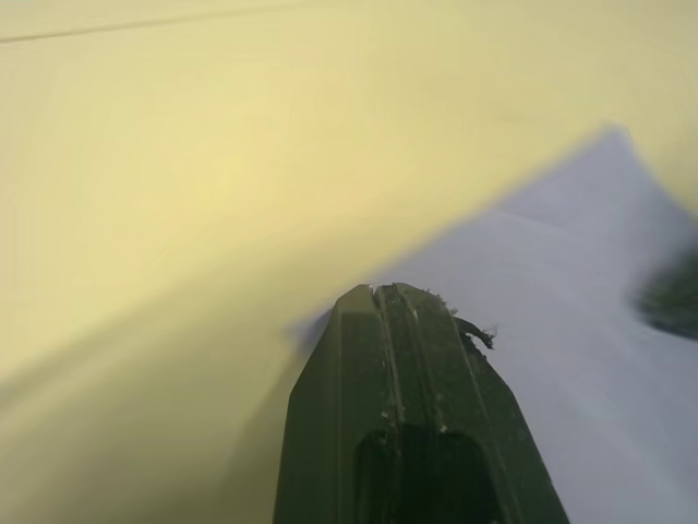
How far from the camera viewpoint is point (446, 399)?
0.059 metres

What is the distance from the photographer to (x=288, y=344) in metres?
0.092

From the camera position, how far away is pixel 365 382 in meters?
0.062

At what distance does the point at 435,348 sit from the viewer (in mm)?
65

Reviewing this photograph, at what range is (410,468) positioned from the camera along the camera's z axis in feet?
0.185

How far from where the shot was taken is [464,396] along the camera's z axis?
0.198ft

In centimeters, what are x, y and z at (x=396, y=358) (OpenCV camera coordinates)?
(0.7, 1.5, 6.4)

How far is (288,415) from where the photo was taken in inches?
2.62

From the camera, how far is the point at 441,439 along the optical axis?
0.056 metres

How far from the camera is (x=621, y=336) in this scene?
11.2 cm

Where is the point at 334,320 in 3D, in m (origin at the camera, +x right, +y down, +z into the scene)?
(-0.003, 0.010, 0.075)

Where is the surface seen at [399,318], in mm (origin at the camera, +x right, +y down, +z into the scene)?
(8, 10, 72)
